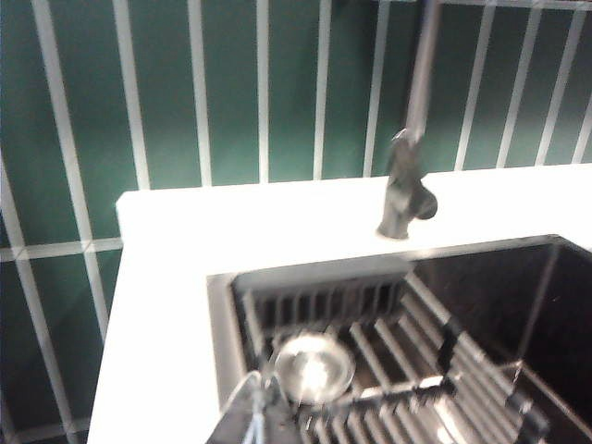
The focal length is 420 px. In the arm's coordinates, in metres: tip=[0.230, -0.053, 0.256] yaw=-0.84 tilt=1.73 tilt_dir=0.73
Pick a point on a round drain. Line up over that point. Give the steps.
Round drain: pixel (313, 365)
Spot straight below the gripper: below the image
Error right in the image ≈ 0.013 m
Error up in the image ≈ 0.271 m
Image right, in the arm's axes = (cos(yaw), sin(yaw)) = (cos(-0.84), sin(-0.84)) = (0.667, -0.745)
Image up, in the arm's axes = (-sin(yaw), cos(yaw)) = (0.745, 0.667)
Move = error right · image right + error up · image up = 0.013 · (0.667, -0.745) + 0.271 · (0.745, 0.667) = (0.211, 0.171) m
New position = tip + move = (0.230, -0.053) + (0.211, 0.171) = (0.441, 0.118) m
Distance to move = √(0.211² + 0.171²) = 0.272 m
Lined up before moving (within 0.02 m)? 0.272 ≥ 0.02, so no
